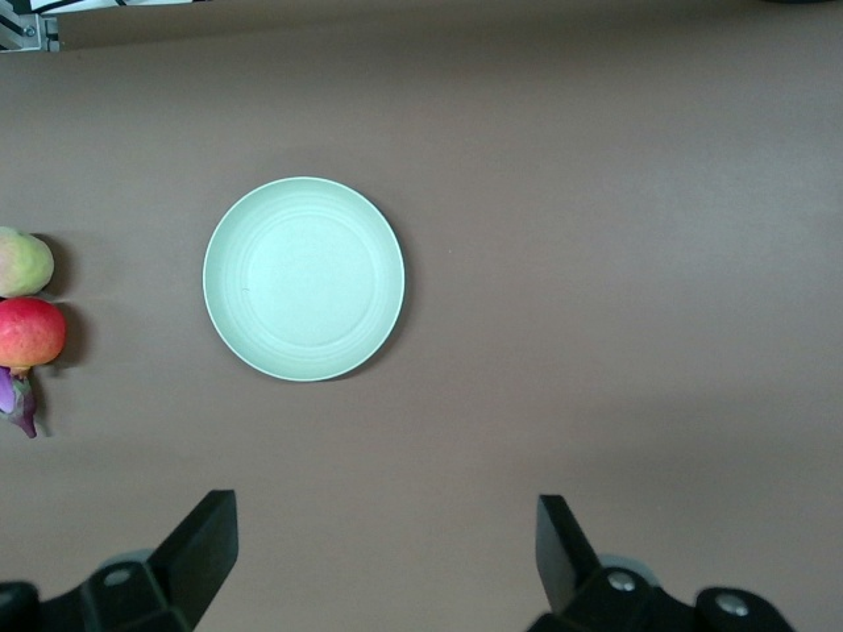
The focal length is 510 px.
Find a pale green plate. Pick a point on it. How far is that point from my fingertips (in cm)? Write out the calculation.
Where the fingertips would meet: at (391, 503), depth ≈ 16.4 cm
Pale green plate: at (303, 275), depth ≈ 58.3 cm
Ahead = object depth - fingertip depth = 58.3 - 16.4 = 41.9 cm
Right of the fingertips ≈ -12.8 cm
Down from the fingertips ≈ -10.8 cm
Straight-line distance = √(ahead² + right² + down²) = √(41.9² + (-12.8)² + (-10.8)²) = 45.1 cm
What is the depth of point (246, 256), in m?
0.58
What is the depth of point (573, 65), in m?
0.57
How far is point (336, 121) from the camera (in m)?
0.58
